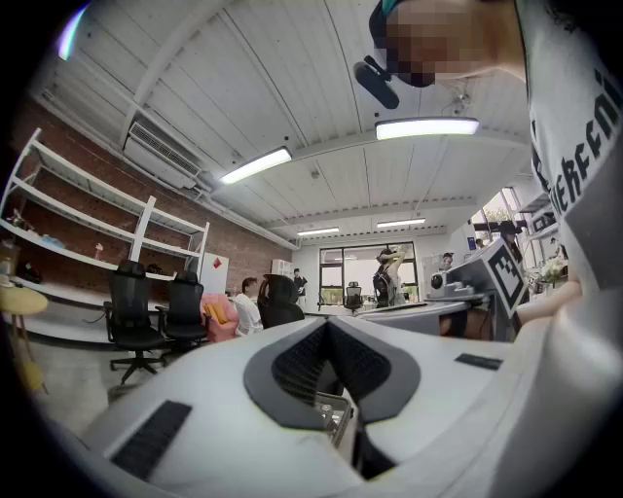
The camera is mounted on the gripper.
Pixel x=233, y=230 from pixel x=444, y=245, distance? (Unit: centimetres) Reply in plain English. The estimated distance from pixel x=444, y=245 to pixel x=233, y=230 is 624.1 cm.
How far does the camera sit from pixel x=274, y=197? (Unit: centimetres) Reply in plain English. Pixel x=274, y=197 lies at roughly 298.2 cm from the camera.
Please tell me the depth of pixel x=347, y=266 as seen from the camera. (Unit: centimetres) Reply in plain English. Relative to the camera, pixel x=347, y=266 sits at a depth of 510.4 cm.
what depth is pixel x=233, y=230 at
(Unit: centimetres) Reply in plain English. Relative to the camera, pixel x=233, y=230 sits at a depth of 316.8 cm.
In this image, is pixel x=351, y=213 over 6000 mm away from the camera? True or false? false
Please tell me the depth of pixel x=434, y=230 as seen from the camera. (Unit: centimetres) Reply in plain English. Pixel x=434, y=230 appears at a camera distance of 423.8 cm.
